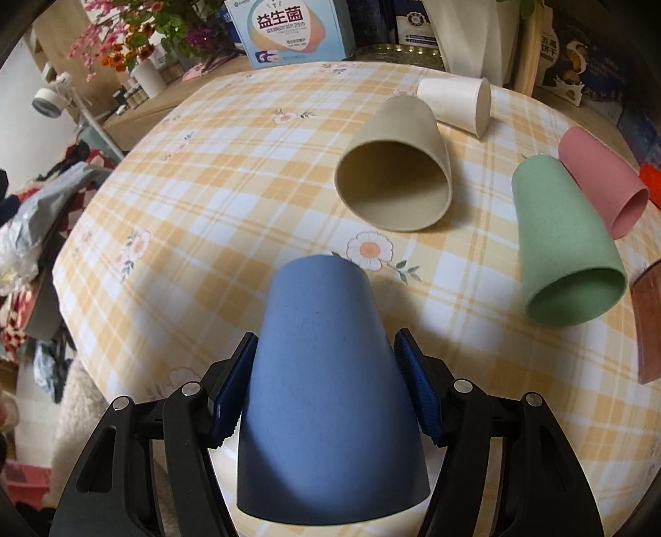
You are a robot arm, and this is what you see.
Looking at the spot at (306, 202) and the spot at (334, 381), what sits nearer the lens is the spot at (334, 381).
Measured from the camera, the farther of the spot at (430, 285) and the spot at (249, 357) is the spot at (430, 285).
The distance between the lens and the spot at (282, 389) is 6.9 centimeters.
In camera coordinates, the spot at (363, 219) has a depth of 17.6 centimeters.
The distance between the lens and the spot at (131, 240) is 23.5 centimeters.
